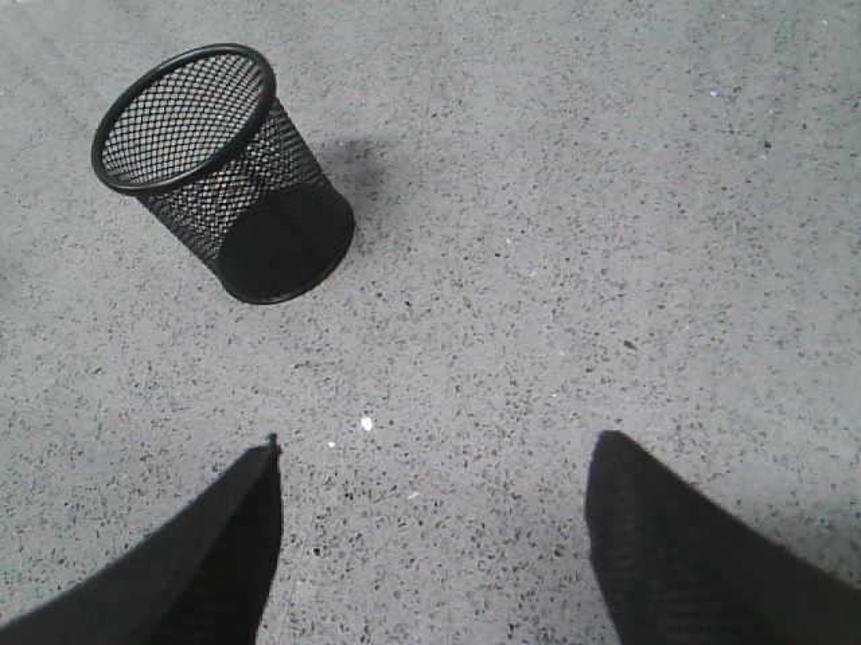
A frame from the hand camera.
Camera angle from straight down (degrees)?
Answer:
36
